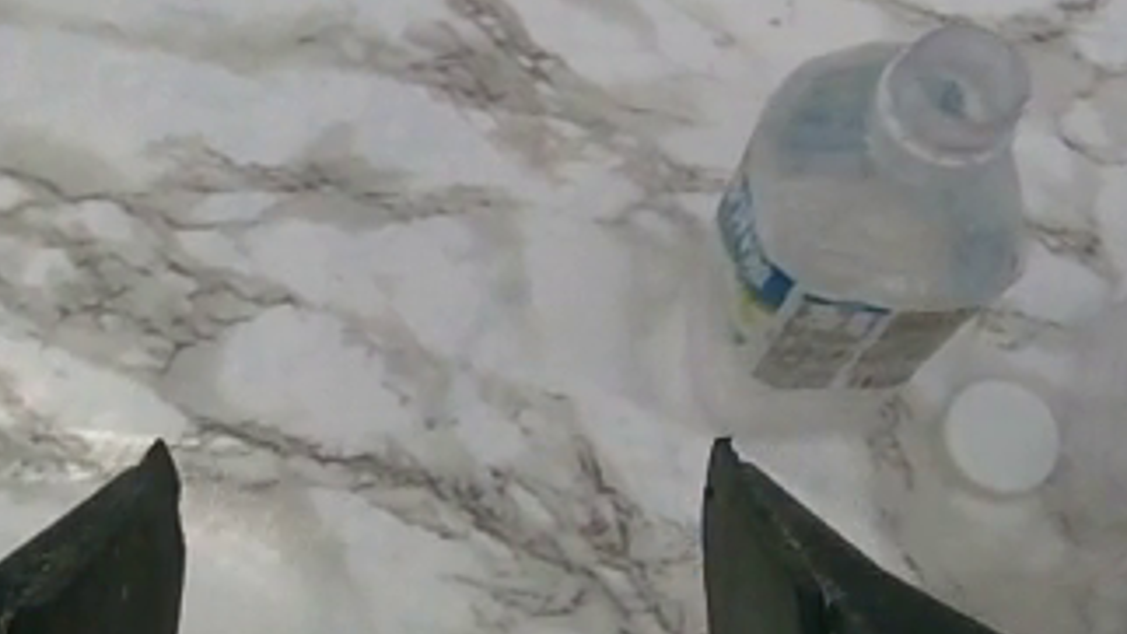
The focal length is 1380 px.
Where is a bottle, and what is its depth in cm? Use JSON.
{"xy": [866, 218], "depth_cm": 32.1}
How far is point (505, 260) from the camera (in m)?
0.479
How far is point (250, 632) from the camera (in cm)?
43.5
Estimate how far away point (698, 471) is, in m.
0.457
